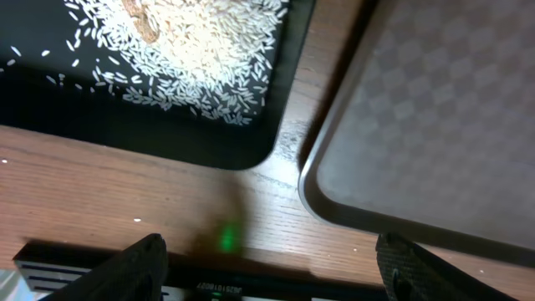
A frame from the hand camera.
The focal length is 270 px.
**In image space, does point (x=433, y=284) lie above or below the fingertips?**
Below.

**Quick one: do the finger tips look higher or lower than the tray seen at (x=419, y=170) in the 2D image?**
Lower.

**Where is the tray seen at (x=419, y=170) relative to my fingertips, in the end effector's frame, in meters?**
0.117 meters to the right, then 0.034 meters down, then 0.111 meters forward.

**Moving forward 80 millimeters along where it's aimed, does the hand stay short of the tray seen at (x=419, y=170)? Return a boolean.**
True

